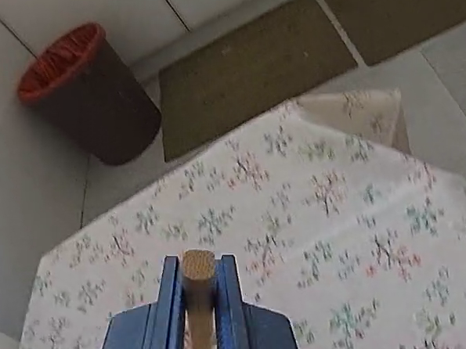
As seen in the photo, which lies farther from the camera: the brown waste bin seen at (75, 84) or the floral cloth seen at (388, 260)? Answer: The brown waste bin is deeper.
Tell me if the brown waste bin seen at (75, 84) would slide into a 12 centimetres opening without touching the sides. True or false? Answer: False.
Guess the length of the brown waste bin seen at (75, 84). Answer: I make the brown waste bin seen at (75, 84) about 36.7 centimetres.
